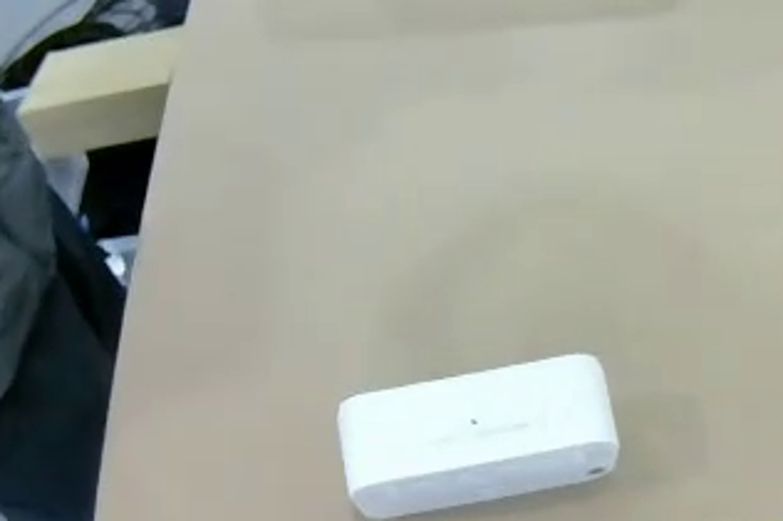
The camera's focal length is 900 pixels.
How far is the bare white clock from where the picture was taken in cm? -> 42.6
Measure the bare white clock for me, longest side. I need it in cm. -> 13.1
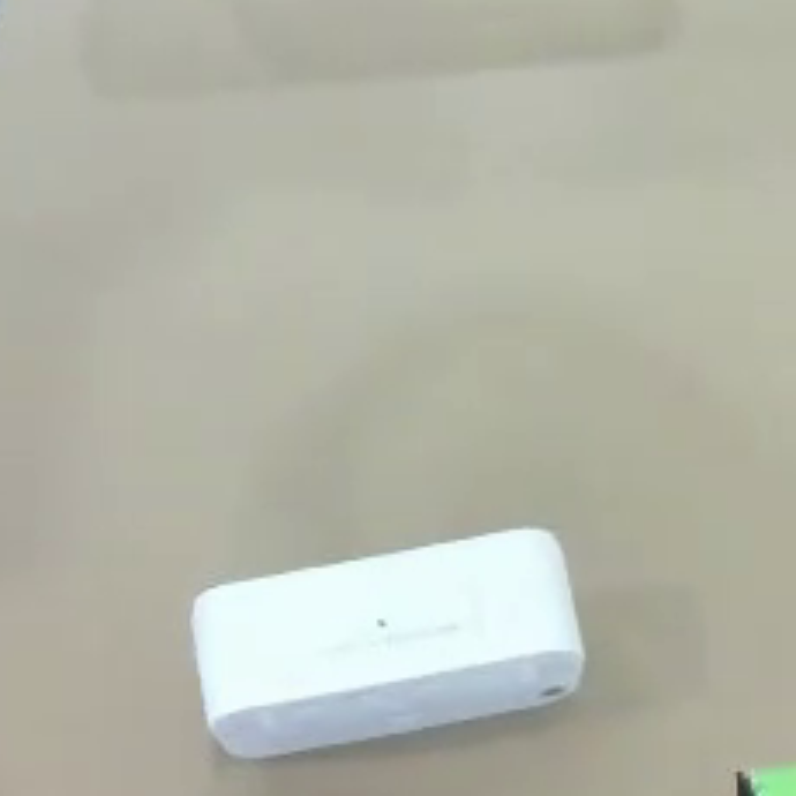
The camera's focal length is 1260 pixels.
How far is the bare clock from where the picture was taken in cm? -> 42.6
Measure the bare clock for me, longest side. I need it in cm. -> 13.0
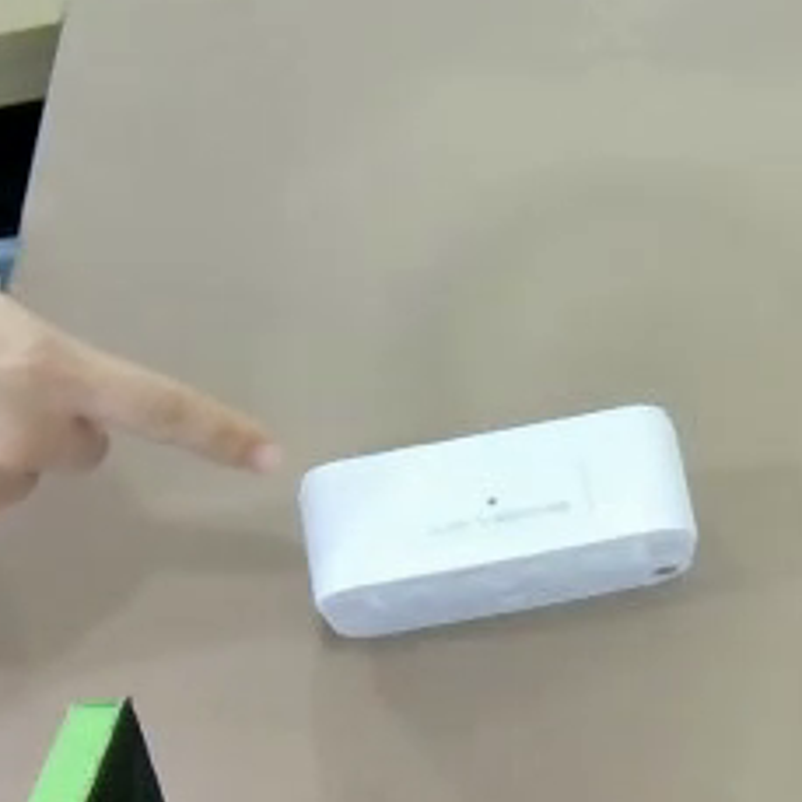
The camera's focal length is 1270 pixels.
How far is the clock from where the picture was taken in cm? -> 42.6
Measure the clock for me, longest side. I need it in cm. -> 13.0
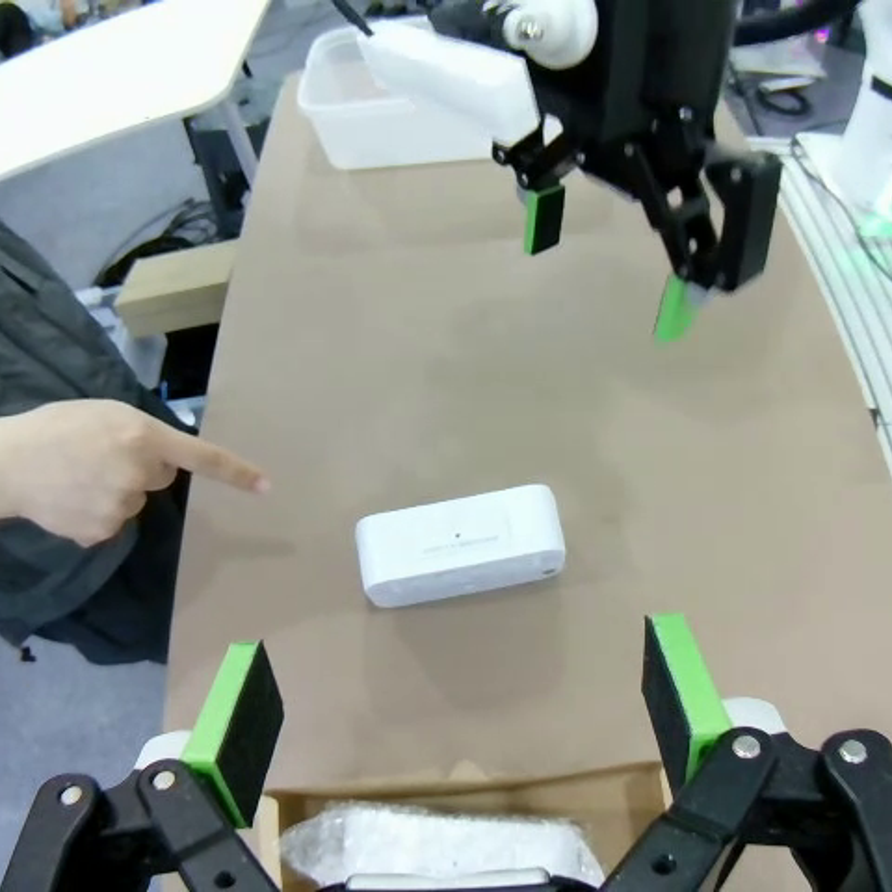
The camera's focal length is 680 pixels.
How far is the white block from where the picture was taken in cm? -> 42.7
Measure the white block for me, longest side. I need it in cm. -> 13.3
